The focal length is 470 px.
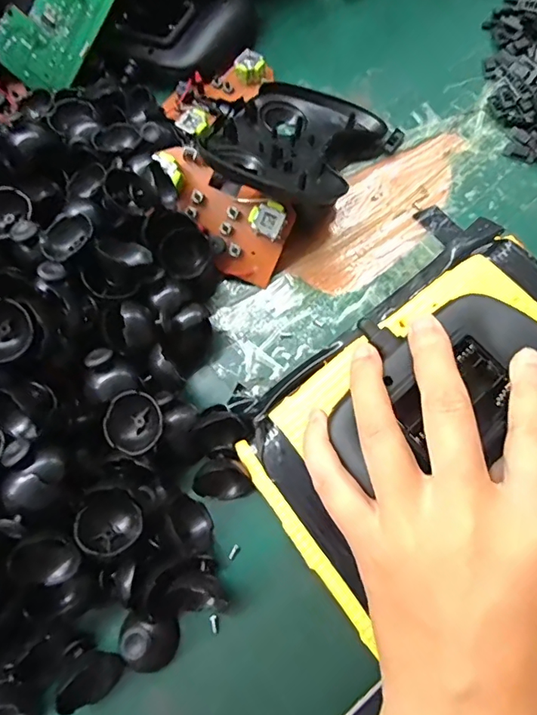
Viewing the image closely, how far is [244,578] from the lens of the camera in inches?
9.18

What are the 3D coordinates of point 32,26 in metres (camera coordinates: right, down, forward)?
(-0.153, -0.215, 0.298)

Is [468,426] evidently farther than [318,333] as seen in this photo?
No

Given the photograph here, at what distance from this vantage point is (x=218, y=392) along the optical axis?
0.260 meters

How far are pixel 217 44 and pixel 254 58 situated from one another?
1.25 inches

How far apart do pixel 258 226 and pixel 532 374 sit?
0.158 m

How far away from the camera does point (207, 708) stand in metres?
0.222

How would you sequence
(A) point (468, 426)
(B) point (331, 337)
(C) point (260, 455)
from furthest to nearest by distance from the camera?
1. (B) point (331, 337)
2. (C) point (260, 455)
3. (A) point (468, 426)

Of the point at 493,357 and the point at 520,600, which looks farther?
the point at 493,357

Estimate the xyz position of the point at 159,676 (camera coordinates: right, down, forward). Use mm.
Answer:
(-48, 141, 225)

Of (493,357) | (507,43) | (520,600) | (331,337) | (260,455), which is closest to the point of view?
(520,600)

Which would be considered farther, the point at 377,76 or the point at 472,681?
the point at 377,76

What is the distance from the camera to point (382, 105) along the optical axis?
315 mm

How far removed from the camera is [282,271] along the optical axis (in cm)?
28.2

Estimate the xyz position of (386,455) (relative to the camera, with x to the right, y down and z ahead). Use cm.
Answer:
(4.3, 3.6, 17.5)

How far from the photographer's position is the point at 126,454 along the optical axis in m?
0.219

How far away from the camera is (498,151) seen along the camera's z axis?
11.56 inches

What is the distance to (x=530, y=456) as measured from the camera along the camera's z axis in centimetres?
17.2

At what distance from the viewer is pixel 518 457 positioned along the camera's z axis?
6.90 inches

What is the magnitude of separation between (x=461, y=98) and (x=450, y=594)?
30.9 centimetres

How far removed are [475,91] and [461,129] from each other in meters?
0.037

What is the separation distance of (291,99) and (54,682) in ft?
1.148

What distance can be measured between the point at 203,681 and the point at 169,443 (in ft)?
0.345
